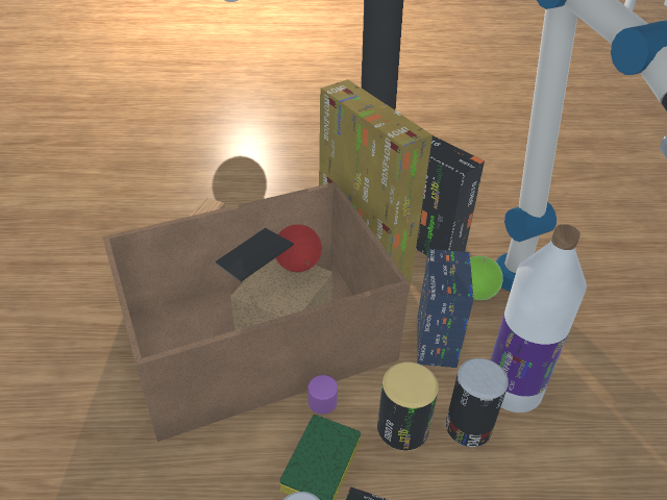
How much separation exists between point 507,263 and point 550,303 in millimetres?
335

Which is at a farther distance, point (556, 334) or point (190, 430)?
point (190, 430)

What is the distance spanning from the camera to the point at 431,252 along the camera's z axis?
983 millimetres

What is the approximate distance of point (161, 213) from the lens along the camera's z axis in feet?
4.216

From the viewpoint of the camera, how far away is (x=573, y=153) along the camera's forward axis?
58.43 inches

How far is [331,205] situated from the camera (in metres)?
1.108

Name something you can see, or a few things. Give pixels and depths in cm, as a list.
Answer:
- can [475,401]: 84.1 cm
- box [375,165]: 98.4 cm
- sponge [321,458]: 86.4 cm

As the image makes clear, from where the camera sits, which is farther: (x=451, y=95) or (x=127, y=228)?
(x=451, y=95)

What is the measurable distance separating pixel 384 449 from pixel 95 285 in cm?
57.5

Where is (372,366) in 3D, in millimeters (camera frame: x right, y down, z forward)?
(60, 180, 1007)

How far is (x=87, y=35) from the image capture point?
1.883 meters

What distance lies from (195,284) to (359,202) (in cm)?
30.8

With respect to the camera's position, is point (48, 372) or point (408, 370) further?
point (48, 372)

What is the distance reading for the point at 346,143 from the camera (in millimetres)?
1028

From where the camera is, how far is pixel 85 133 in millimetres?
1493

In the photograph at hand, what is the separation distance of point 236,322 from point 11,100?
3.205ft

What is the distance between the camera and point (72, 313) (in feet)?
3.550

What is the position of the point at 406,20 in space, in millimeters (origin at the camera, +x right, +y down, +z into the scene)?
(229, -716, 2027)
